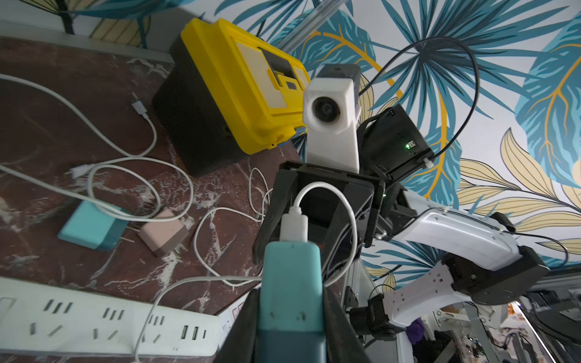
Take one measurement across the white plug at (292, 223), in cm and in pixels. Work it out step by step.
Real size ~ 1.4 cm
Endpoints: (280, 223), (307, 224)
Size in the image = sqrt((307 - 280)**2 + (224 - 223)**2) = 27 px
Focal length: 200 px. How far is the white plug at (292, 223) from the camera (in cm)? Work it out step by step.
Distance = focal length * real size / size in the image = 200 * 1.4 / 27 = 10.4 cm
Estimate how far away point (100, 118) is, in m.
0.27
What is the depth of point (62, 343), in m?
0.17
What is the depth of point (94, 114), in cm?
26.6
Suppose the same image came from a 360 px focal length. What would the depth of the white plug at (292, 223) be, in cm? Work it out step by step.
Distance = focal length * real size / size in the image = 360 * 1.4 / 27 = 18.7 cm
